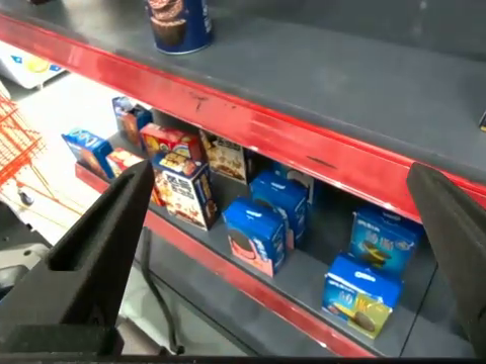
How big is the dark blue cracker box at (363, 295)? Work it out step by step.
Physical size ≈ 8.6 cm
Edge pixels: (327, 274), (390, 312)
Size in the image = √((390 - 327)² + (312 - 274)²) = 74 px
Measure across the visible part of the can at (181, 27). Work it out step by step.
Physical size ≈ 5.5 cm
Edge pixels: (152, 27), (211, 27)
Size in the image = 211 - 152 = 59 px
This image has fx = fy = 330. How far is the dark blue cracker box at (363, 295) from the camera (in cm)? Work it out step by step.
Distance from the camera = focal length · physical size / size in the image = 330 · 8.6 / 74 = 38.4 cm
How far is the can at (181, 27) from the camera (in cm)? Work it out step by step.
Distance from the camera = focal length · physical size / size in the image = 330 · 5.5 / 59 = 30.8 cm
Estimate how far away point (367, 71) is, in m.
0.266
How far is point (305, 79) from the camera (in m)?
0.270
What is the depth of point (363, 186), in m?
0.230
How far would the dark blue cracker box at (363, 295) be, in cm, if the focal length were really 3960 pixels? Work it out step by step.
Distance from the camera = focal length · physical size / size in the image = 3960 · 8.6 / 74 = 460.2 cm
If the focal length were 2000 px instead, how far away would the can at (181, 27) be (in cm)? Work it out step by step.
Distance from the camera = focal length · physical size / size in the image = 2000 · 5.5 / 59 = 186.4 cm
